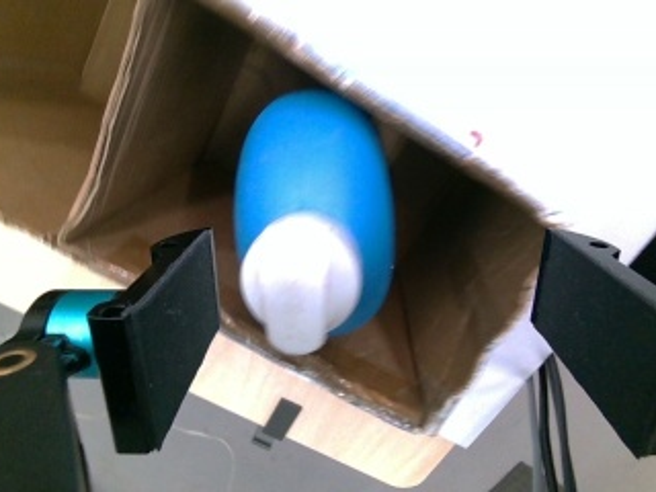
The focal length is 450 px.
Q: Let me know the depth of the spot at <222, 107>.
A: Roughly 0.286 metres
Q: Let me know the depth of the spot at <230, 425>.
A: Roughly 1.247 metres
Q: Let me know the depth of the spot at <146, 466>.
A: Roughly 1.306 metres
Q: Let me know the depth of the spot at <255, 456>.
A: Roughly 1.282 metres
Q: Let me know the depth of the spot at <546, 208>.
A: Roughly 0.140 metres
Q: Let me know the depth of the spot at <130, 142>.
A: Roughly 0.164 metres
